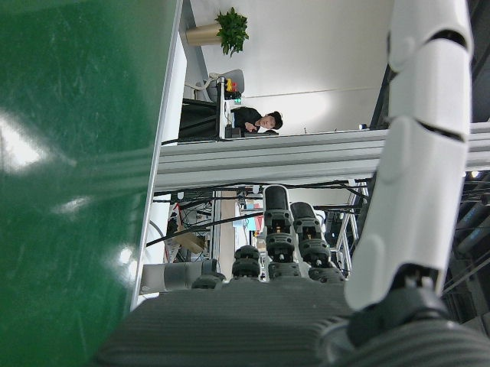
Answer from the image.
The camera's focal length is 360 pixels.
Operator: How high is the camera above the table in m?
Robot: Approx. 0.109 m
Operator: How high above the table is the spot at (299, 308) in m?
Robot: Approx. 0.112 m
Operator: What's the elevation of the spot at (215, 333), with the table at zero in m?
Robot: Approx. 0.093 m
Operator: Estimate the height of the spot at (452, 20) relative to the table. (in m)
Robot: Approx. 0.147 m
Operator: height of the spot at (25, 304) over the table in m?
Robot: Approx. 0.000 m
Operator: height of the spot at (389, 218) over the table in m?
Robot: Approx. 0.130 m
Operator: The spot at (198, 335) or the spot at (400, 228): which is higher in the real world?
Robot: The spot at (400, 228)
